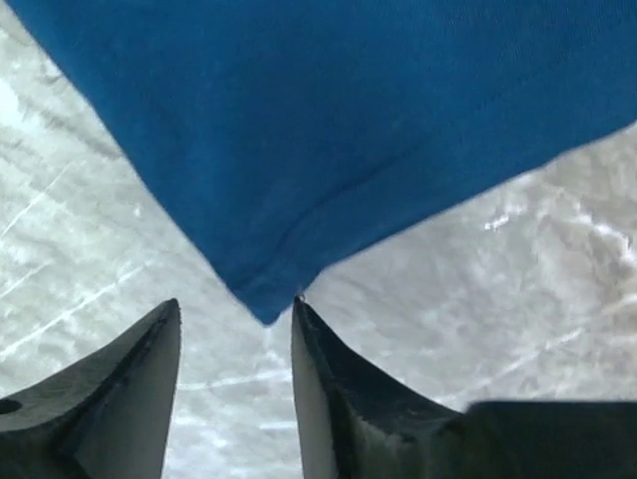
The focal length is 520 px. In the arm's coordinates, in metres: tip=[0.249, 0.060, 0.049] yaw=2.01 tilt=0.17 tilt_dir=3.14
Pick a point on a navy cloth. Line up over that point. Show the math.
Navy cloth: at (308, 91)
Spot straight below the gripper: (229, 228)
Offset right in the picture: about 0.024 m
Offset up in the picture: about 0.048 m
Picture right, in the arm's axes = (cos(yaw), sin(yaw)) = (cos(2.01), sin(2.01)) = (-0.425, 0.905)
Picture up, in the arm's axes = (-sin(yaw), cos(yaw)) = (-0.905, -0.425)
Move = offset right * picture right + offset up * picture up = 0.024 * (-0.425, 0.905) + 0.048 * (-0.905, -0.425) = (-0.054, 0.001) m
Target = tip + move = (0.249, 0.060) + (-0.054, 0.001) = (0.195, 0.061) m
Length of the move = sqrt((-0.054)^2 + 0.001^2) = 0.054 m
Lined up to begin with (within 0.02 m)? 0.054 >= 0.02, so no
